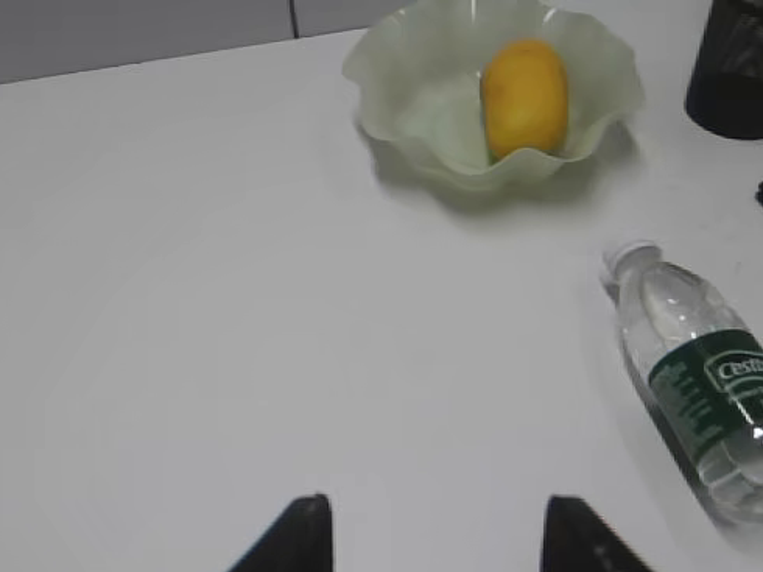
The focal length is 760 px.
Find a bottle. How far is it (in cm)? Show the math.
Pixel: (762, 455)
Endpoints: (659, 406), (760, 348)
Size in pixels = √((760 − 659)² + (406 − 348)²) = 116 px
True size ≈ 5.6 cm
Distance = focal length × true size / size in pixels = 760 × 5.6 / 116 = 36.7 cm
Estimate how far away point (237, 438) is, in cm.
40.4
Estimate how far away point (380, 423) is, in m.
0.410
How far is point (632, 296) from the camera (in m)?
0.425
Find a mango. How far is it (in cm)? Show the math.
Pixel: (522, 84)
Endpoints: (481, 102), (566, 92)
Size in pixels = √((566 − 481)² + (102 − 92)²) = 86 px
True size ≈ 5.9 cm
Distance = focal length × true size / size in pixels = 760 × 5.9 / 86 = 52.1 cm
